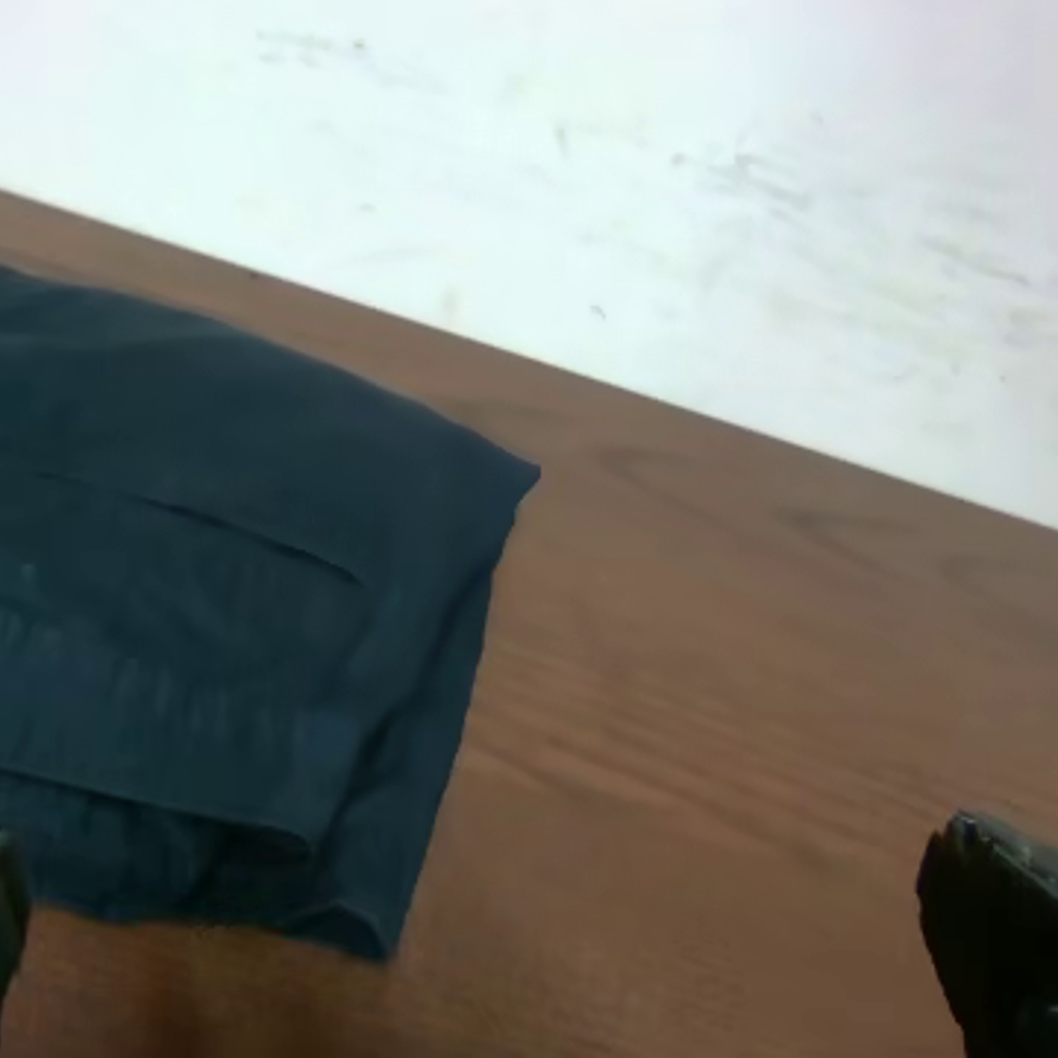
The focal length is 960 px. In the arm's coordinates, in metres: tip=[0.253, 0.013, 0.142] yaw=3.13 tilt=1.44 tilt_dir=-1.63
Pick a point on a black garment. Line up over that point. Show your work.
Black garment: pixel (16, 559)
Where the gripper would land: below the picture
Offset right in the picture: about -0.101 m
Offset up in the picture: about 0.159 m
Picture right, in the arm's axes = (cos(yaw), sin(yaw)) = (cos(3.13), sin(3.13)) = (-1.000, 0.012)
Picture up, in the arm's axes = (-sin(yaw), cos(yaw)) = (-0.012, -1.000)
Move = offset right * picture right + offset up * picture up = -0.101 * (-1.000, 0.012) + 0.159 * (-0.012, -1.000) = (0.099, -0.160) m
New position = tip + move = (0.253, 0.013) + (0.099, -0.160) = (0.352, -0.147) m
Length of the move = sqrt(0.099^2 + (-0.160)^2) = 0.188 m
Lined up already (within 0.02 m)? 0.188 >= 0.02, so no
